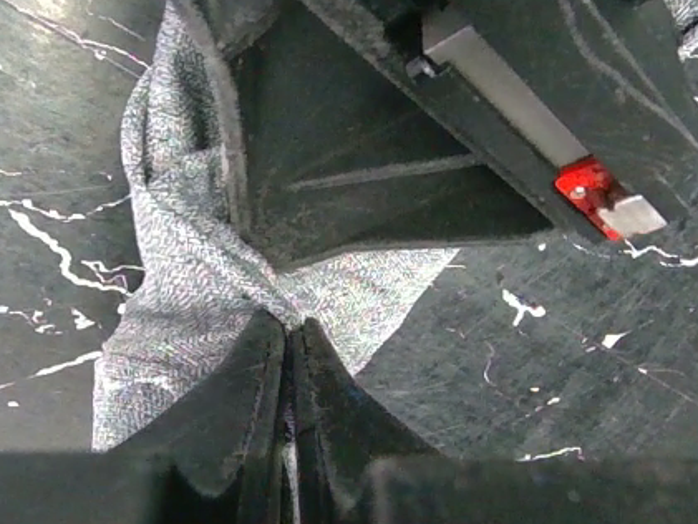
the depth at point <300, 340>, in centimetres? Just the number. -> 13.3
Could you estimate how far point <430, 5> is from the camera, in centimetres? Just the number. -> 8.2
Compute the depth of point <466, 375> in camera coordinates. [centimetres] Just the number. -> 21.7
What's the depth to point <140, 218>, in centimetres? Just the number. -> 14.9
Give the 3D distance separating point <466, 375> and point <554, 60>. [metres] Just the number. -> 0.152
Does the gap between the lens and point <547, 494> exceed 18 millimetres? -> Yes
